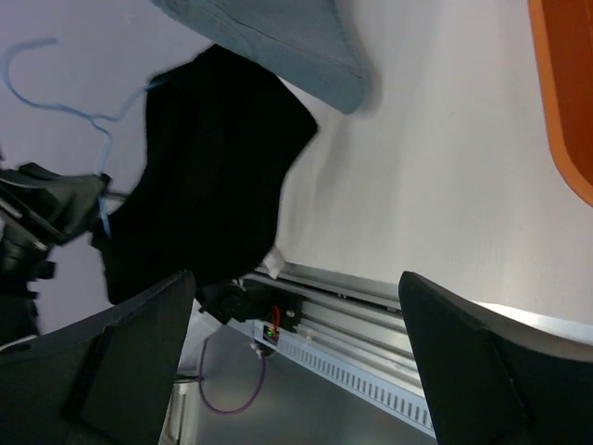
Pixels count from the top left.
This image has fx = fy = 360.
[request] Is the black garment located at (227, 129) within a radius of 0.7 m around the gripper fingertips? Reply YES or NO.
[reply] YES
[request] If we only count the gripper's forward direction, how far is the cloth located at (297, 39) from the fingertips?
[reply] Projected onto the approach axis, the distance from the fingertips to the cloth located at (297, 39) comes to 44.0 cm.
